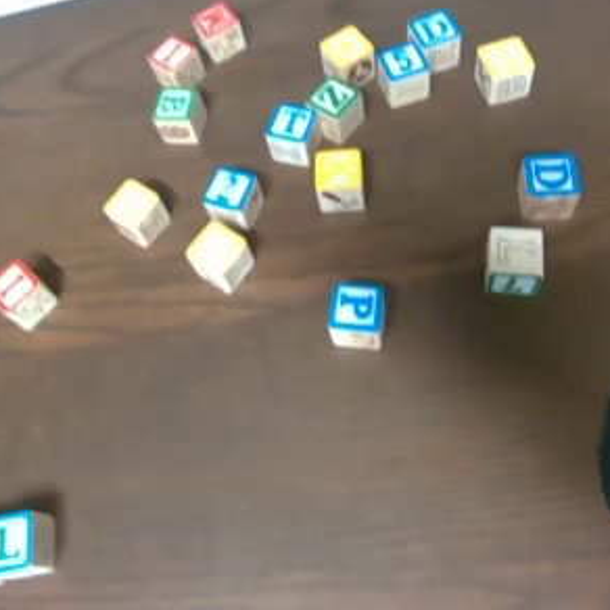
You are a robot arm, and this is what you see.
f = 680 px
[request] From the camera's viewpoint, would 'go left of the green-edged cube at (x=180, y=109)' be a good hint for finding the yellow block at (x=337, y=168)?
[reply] no
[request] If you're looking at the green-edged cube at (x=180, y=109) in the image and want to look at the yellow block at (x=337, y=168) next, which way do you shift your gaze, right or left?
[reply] right
